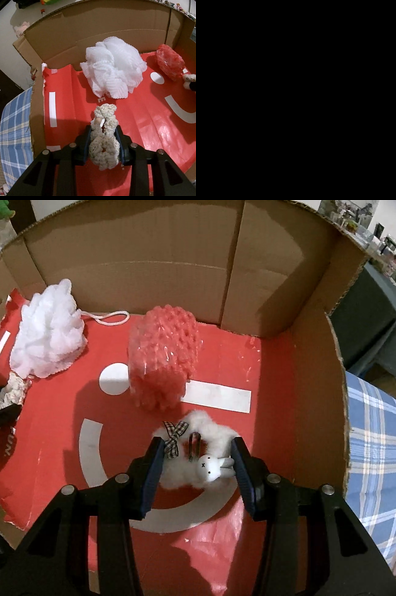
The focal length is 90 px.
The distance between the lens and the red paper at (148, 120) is 120 millimeters.
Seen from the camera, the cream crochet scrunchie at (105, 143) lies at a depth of 81 millimeters.
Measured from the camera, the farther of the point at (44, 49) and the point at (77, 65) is the point at (77, 65).
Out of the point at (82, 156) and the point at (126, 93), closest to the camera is the point at (82, 156).
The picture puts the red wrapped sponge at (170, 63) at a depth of 123 millimeters.
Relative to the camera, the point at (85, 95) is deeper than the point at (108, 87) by 51 millimeters.
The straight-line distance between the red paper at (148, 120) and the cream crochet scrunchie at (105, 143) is 78 millimeters.
